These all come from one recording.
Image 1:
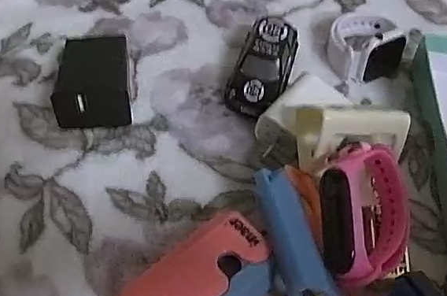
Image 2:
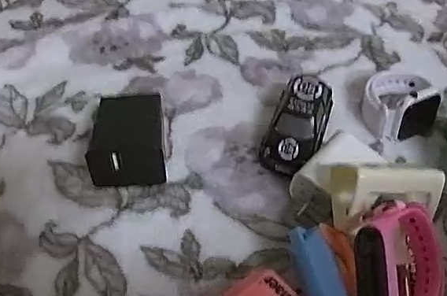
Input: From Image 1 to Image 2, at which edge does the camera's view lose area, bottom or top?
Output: bottom
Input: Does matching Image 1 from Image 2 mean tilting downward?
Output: yes
